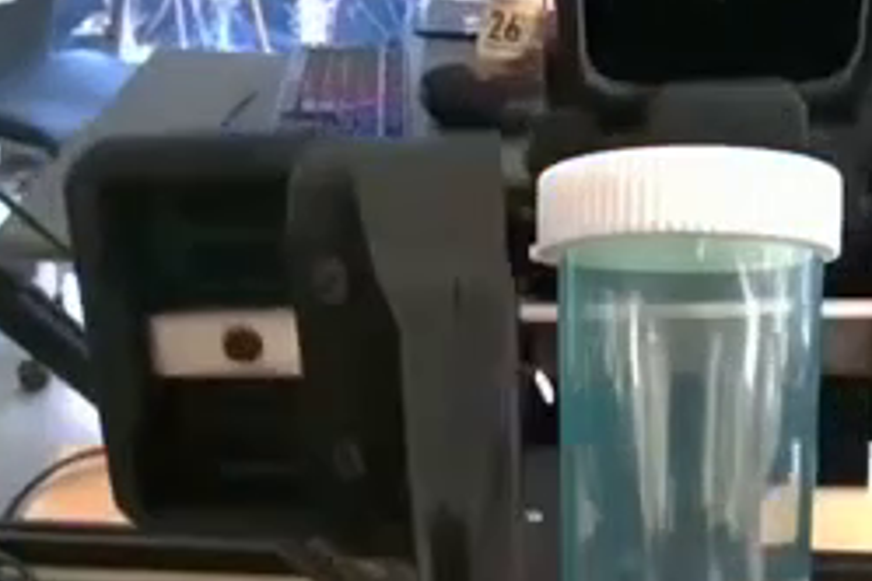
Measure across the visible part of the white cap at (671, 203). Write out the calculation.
Actual size ~ 2.8 cm
Opposite edges: (536, 205), (841, 201)
Apparent size = sqrt((841 - 536)**2 + (205 - 201)**2) = 305 px
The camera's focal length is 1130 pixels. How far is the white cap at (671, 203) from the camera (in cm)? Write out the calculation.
Depth = focal length * actual size / apparent size = 1130 * 2.8 / 305 = 10.4 cm
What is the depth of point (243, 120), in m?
1.096
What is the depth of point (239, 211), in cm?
15.3
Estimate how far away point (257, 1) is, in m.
3.159
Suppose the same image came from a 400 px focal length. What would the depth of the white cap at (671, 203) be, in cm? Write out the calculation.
Depth = focal length * actual size / apparent size = 400 * 2.8 / 305 = 3.7 cm
